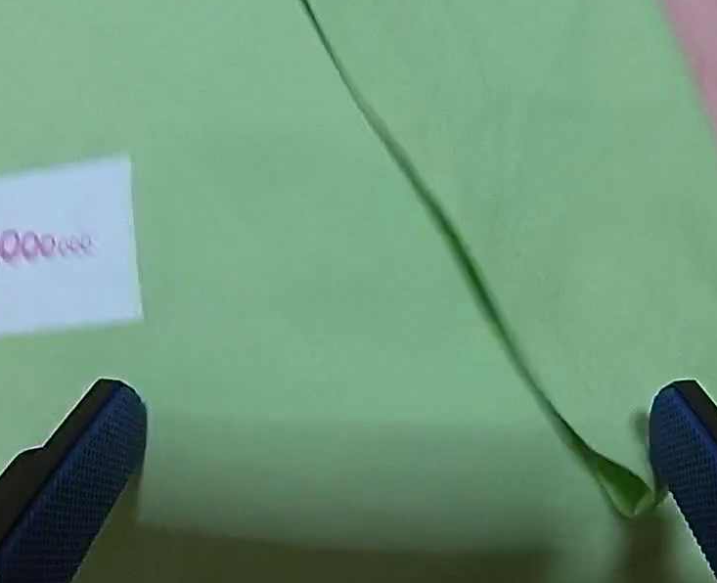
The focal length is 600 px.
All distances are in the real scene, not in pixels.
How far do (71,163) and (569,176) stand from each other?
0.12 m

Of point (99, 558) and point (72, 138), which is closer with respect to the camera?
point (99, 558)

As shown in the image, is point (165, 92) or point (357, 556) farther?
point (165, 92)

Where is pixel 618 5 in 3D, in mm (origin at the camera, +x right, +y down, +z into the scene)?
(79, -85, 155)

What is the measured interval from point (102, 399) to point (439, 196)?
0.08 m

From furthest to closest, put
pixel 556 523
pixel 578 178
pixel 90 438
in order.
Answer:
pixel 578 178 → pixel 556 523 → pixel 90 438

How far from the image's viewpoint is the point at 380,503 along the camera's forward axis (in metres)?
0.11

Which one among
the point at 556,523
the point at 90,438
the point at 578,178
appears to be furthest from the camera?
the point at 578,178

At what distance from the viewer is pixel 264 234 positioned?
0.403 ft

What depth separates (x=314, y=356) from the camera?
117 mm

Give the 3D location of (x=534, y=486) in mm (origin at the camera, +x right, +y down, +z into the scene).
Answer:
(35, 40, 114)

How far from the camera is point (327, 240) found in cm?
12.4

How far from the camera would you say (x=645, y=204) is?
5.27 inches

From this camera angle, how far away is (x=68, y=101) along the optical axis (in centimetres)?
12.7

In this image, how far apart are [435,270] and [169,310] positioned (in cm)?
5.5

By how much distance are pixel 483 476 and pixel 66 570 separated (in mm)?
78

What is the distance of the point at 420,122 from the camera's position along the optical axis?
5.28 inches

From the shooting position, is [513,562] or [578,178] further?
[578,178]

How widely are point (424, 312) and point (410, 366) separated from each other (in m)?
0.01

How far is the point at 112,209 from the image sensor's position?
0.396 ft

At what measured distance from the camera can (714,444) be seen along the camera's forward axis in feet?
0.28

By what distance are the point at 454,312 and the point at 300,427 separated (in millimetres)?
39

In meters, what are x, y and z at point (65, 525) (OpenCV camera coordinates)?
(-0.045, 0.037, 0.080)
